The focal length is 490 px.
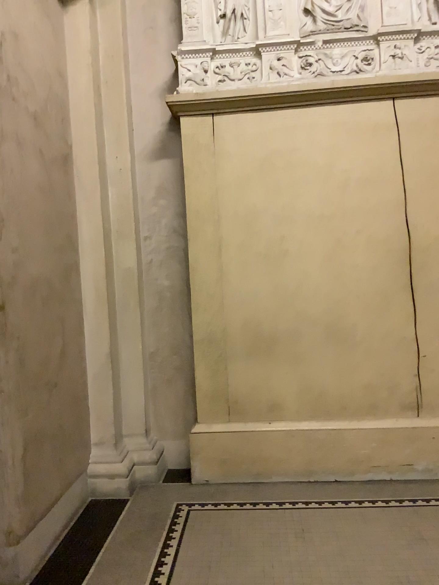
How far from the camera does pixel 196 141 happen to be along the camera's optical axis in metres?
3.34

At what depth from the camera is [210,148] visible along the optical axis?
11.0ft

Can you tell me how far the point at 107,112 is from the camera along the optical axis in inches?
134

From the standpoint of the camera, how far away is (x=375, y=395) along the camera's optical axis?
10.9 ft

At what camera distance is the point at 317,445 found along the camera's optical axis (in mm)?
3303

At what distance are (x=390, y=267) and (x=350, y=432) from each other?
115 centimetres

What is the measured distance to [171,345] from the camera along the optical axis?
3.65 meters

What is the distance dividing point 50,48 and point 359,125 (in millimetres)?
2019

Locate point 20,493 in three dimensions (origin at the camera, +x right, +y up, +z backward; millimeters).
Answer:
(-967, -1014, -2379)

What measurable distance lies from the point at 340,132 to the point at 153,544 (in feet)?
9.07

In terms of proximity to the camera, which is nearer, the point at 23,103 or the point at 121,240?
the point at 23,103

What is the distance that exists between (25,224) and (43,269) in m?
0.29

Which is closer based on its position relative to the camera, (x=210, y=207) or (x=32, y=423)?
(x=32, y=423)

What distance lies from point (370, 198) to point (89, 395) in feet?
7.58

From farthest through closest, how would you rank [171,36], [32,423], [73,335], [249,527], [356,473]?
[171,36] → [356,473] → [73,335] → [249,527] → [32,423]

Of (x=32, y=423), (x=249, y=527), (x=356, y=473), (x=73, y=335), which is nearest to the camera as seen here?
(x=32, y=423)

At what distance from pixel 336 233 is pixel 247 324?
870mm

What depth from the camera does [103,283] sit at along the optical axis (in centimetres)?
339

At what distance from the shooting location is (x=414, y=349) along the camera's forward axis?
329 centimetres

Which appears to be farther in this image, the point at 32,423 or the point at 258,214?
the point at 258,214

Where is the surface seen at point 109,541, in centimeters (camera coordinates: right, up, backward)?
(-59, -138, -264)

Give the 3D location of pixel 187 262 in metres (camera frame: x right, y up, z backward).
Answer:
(-0.22, 0.16, -3.39)

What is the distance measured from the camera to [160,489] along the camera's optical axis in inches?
129
